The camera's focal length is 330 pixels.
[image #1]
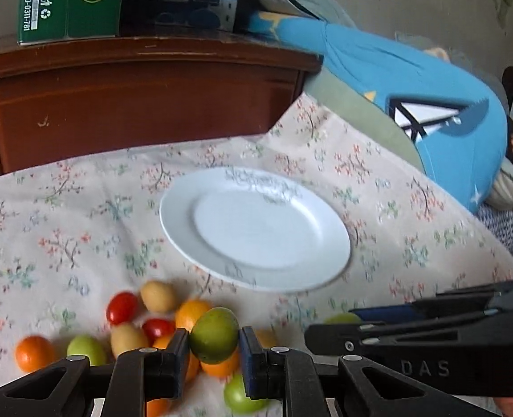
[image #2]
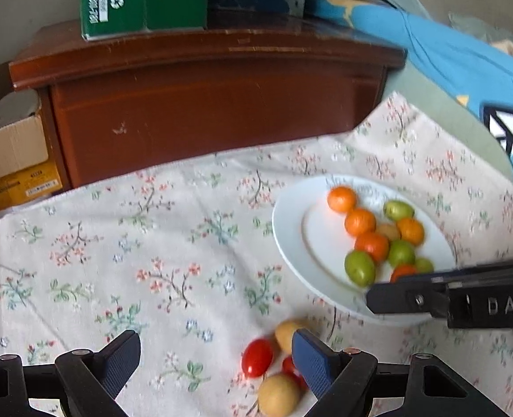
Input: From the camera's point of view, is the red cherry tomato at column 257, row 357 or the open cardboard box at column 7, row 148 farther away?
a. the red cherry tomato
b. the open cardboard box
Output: b.
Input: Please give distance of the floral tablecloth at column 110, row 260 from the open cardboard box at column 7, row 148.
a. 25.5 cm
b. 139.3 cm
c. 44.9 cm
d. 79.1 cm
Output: a.
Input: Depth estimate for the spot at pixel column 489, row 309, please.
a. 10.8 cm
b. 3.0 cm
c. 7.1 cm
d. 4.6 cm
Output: a.
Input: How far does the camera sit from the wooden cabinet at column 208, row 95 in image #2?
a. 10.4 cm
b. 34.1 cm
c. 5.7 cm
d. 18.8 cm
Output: b.
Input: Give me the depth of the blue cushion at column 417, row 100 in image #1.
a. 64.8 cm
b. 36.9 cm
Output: b.
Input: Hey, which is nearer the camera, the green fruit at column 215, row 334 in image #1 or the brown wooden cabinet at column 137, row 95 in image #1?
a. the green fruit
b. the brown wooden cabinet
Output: a.
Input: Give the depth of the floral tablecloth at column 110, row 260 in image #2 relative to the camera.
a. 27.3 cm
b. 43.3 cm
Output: a.
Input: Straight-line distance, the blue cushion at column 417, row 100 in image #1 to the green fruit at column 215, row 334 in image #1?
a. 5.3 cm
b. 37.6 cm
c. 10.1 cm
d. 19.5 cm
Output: b.
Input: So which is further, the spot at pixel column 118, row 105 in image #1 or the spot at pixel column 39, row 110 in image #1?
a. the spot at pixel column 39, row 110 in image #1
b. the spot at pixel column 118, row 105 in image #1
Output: b.
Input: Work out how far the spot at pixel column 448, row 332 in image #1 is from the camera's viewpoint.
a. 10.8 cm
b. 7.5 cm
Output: a.
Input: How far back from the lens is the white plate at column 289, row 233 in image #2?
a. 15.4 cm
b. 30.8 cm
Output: b.
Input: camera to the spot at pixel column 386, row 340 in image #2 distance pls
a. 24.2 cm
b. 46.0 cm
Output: a.
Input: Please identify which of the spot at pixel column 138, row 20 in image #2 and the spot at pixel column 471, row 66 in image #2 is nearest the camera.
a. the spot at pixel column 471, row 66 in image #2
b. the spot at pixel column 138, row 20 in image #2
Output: b.
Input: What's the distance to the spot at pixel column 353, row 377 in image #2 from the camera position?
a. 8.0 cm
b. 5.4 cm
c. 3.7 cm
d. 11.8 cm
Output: a.
